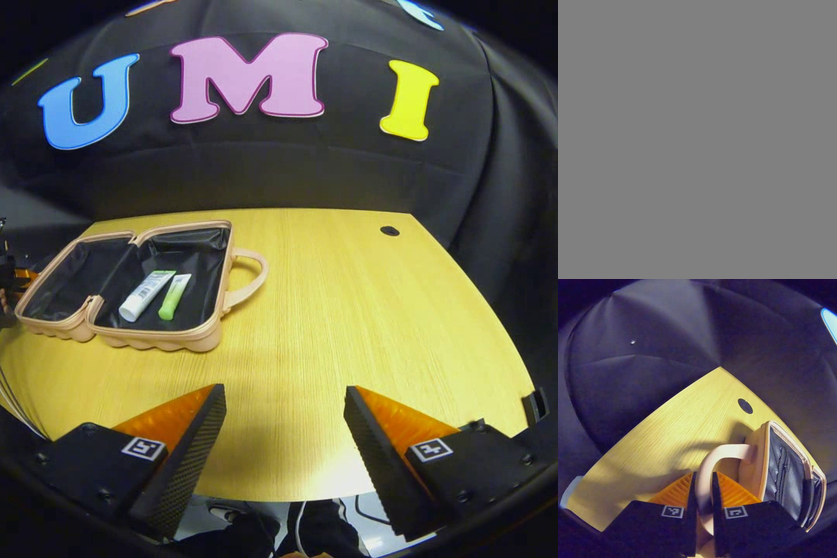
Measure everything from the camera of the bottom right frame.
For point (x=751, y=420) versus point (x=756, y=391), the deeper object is point (x=756, y=391).
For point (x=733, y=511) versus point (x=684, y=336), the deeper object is point (x=684, y=336).
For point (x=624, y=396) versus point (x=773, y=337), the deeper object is point (x=624, y=396).
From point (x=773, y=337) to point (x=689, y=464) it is 15 inches.
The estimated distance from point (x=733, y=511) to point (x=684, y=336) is 15 inches.
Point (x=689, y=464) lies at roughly 6 inches from the camera.
